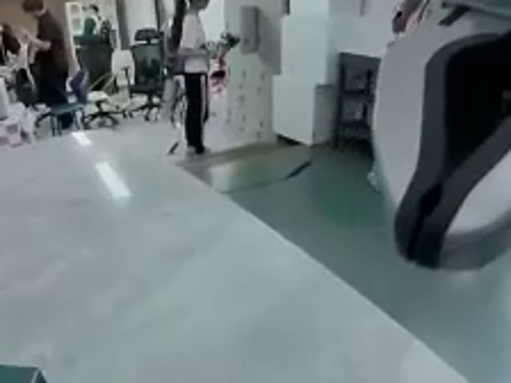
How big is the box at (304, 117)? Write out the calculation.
Actual span: about 49.1 cm
Opposite edges: (304, 83), (304, 142)
Span in the image = 142 - 83 = 59 px
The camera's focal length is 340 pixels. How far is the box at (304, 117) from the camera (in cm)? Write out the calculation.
Depth = focal length * actual span / span in the image = 340 * 49.1 / 59 = 282.9 cm
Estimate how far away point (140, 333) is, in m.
0.29
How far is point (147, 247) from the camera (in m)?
0.40
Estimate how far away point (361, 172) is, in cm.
249.5
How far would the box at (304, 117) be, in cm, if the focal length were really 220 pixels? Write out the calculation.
Depth = focal length * actual span / span in the image = 220 * 49.1 / 59 = 183.1 cm
